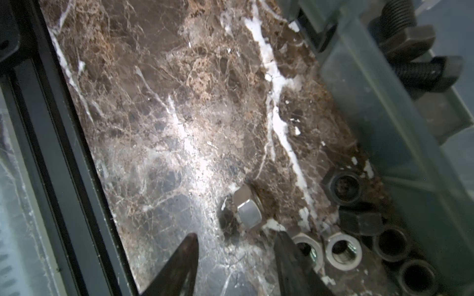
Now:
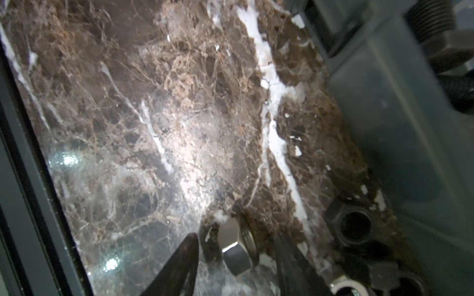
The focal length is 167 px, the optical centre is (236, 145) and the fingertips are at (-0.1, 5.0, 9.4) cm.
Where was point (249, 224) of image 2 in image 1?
[258, 193]
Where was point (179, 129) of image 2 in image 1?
[199, 117]
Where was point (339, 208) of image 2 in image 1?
[332, 174]
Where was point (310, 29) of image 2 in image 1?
[303, 32]
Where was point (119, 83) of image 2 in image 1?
[150, 82]
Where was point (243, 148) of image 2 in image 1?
[252, 130]
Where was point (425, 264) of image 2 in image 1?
[407, 219]
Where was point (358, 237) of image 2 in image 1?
[350, 197]
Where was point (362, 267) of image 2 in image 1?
[352, 220]
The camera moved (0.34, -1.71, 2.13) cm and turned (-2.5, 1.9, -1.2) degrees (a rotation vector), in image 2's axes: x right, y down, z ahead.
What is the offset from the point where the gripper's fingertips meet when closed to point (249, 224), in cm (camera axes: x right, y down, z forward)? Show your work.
Same point in image 1: (258, 193)
Lens distortion: small
Corrected for the turn = (258, 193) rotated by (2.5, -1.9, 1.2) degrees = (251, 185)
Shift in y = 185 - 224 = -39 px
Pixels from centre = 185 - 145 = 40 px
Depth = (focal length × move down - pixels from centre × move ahead) / shift = (167 × (-1.71) - 40 × 2.13) / (-39) = (-285.57 - 85.2) / (-39) = -370.77 / (-39) = 9.5 cm
Right of the camera ≈ 0.7 cm
Down from the camera ≈ 4.2 cm
From the fingertips = (right, down, depth) - fingertips = (0.7, 4.2, 9.5) - (-0.1, 5.0, 9.4) = (0.8, -0.8, 0.1) cm
Would the fingertips close on that exact spot? yes
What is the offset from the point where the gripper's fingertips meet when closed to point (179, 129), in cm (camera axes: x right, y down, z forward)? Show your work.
Same point in image 1: (199, 117)
Lens distortion: small
Corrected for the turn = (199, 117) rotated by (2.5, -1.9, 1.2) degrees = (193, 108)
Shift in y = 108 - 129 = -21 px
Pixels from centre = 108 - 145 = -37 px
Depth = (focal length × move down - pixels from centre × move ahead) / shift = (167 × (-1.71) - (-37) × 2.13) / (-21) = (-285.57 - (-78.81)) / (-21) = -206.76 / (-21) = 9.8 cm
Right of the camera = (x - centre x) × depth / focal length = (179 - 236) × 9.8 / 167 = -3.3 cm
Down from the camera = (y - centre y) × depth / focal length = (129 - 145) × 9.8 / 167 = -0.9 cm
From the fingertips = (right, down, depth) - fingertips = (-3.3, -0.9, 9.8) - (-0.1, 5.0, 9.4) = (-3.2, -5.9, 0.4) cm
Would the fingertips close on that exact spot? no
